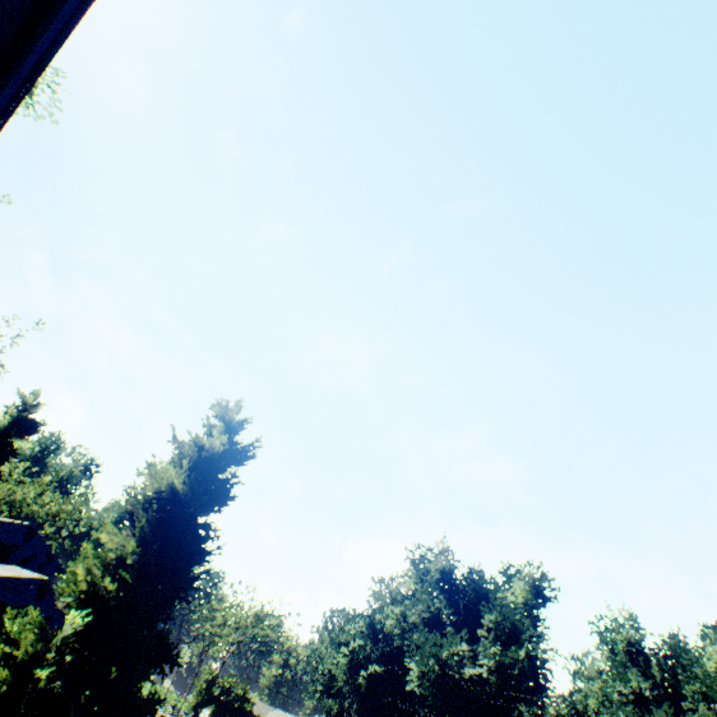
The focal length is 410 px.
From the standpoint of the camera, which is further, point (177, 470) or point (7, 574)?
point (7, 574)

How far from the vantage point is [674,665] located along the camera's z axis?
4795 cm

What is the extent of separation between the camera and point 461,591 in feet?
131

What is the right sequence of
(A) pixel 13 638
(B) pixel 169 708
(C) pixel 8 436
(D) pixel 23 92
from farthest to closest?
(B) pixel 169 708
(C) pixel 8 436
(A) pixel 13 638
(D) pixel 23 92

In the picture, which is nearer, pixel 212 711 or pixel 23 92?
pixel 23 92

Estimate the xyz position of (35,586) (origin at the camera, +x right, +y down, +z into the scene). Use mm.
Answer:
(-24760, 17235, 30970)

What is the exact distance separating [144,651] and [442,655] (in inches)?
1220

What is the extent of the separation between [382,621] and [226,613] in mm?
51723

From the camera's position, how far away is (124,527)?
63.7 feet

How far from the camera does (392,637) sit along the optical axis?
38455 mm

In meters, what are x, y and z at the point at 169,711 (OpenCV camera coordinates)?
(-33.43, 61.35, 73.06)

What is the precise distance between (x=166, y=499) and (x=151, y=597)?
392 centimetres

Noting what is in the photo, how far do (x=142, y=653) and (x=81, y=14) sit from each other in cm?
1955

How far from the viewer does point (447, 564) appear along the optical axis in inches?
1646

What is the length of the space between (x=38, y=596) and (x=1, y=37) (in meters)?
39.3

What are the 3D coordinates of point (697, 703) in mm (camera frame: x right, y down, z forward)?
(33204, 33820, 43348)

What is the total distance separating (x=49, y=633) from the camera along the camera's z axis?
14.6 metres

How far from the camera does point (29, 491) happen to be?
6119 centimetres

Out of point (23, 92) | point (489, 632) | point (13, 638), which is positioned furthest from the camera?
point (489, 632)

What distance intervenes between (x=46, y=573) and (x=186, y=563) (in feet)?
113

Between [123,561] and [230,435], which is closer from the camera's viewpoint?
[123,561]

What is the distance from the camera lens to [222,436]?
19957mm

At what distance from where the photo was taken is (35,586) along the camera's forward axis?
30970 millimetres
